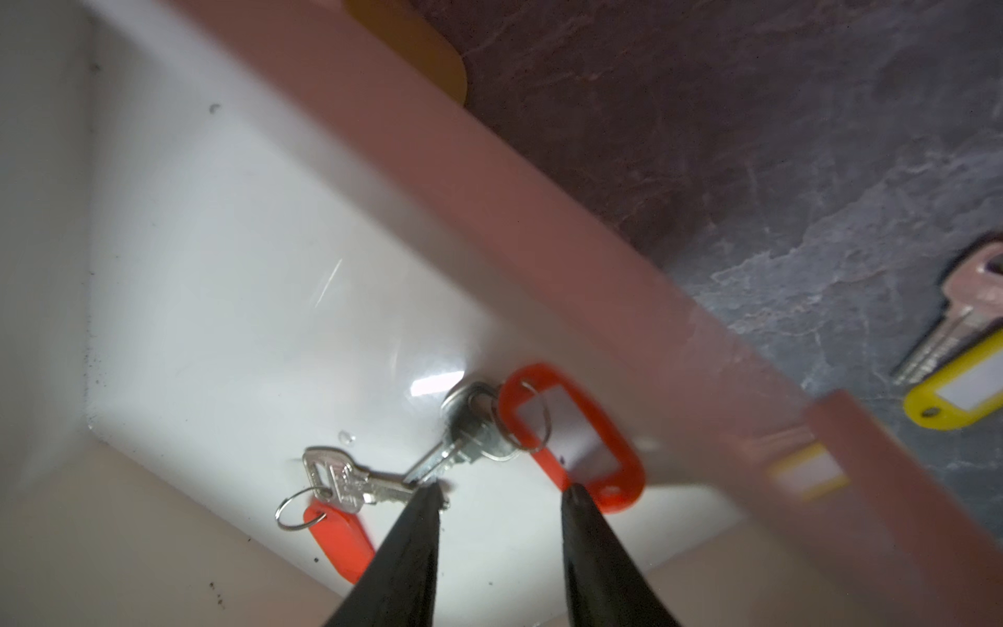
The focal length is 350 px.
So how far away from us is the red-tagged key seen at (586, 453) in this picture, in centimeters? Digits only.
9.1
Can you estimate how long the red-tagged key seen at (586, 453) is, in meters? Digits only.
0.047
